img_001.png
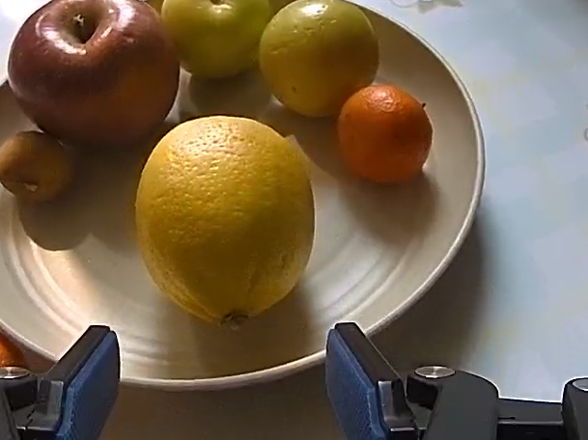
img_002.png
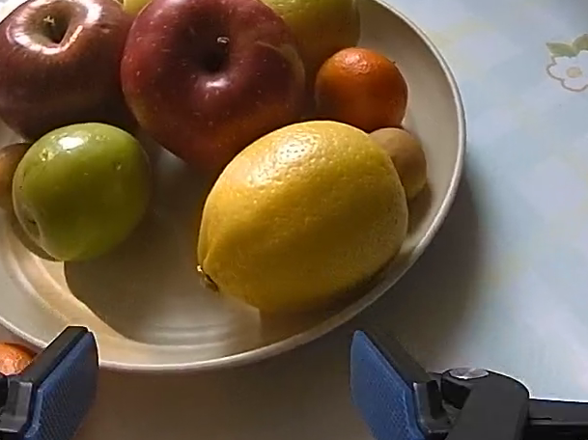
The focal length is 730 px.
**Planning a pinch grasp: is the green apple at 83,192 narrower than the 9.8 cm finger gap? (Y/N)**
Y

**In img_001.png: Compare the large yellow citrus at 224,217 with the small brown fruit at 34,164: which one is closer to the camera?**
Closer: the large yellow citrus

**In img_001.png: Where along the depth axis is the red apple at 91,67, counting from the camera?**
Approximately 25.6 cm.

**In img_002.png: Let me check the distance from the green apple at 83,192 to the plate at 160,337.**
roughly 5.4 cm

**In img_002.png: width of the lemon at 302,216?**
Best guess: 6.3 cm.

